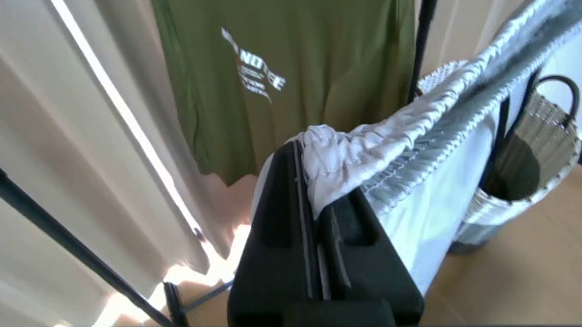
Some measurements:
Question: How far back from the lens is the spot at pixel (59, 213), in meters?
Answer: 0.627 m.

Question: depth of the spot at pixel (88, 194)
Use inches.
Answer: 26.2 in.

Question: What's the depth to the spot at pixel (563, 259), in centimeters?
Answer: 96.3 cm.

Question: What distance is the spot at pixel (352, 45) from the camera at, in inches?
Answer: 14.0 in.

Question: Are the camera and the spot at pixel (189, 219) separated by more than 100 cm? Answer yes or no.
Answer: No.

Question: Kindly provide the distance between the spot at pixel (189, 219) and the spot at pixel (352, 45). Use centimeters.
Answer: 63.8 cm.

